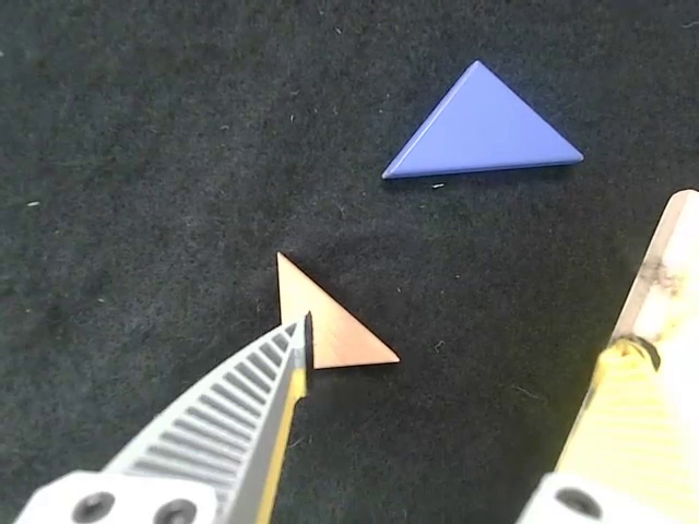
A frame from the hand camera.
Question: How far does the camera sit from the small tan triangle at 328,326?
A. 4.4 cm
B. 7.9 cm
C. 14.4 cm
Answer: C

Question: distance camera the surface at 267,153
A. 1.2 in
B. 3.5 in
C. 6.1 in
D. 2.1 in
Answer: C

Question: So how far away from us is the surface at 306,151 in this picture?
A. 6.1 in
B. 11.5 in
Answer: A

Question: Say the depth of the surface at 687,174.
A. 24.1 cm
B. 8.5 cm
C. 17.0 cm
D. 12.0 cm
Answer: C

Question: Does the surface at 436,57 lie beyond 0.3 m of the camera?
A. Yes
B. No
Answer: B

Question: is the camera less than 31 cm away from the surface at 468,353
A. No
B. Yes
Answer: B

